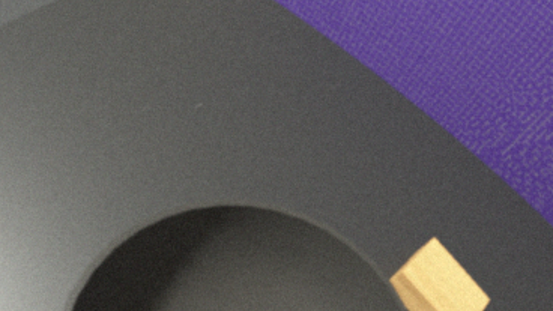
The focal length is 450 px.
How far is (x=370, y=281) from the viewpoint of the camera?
7.59 inches

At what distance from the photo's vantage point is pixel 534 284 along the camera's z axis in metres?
0.280

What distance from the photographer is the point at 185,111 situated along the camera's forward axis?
27.9cm

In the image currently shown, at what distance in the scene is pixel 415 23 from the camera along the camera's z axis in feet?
1.630

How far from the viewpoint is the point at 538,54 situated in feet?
1.379

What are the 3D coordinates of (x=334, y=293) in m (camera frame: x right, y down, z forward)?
(0.028, 0.065, 0.204)

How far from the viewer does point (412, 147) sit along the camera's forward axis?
323 millimetres

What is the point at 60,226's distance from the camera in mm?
210

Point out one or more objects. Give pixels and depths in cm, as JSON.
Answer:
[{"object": "block", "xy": [439, 293], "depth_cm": 22.9}]

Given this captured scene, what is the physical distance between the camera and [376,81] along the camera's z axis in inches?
14.05
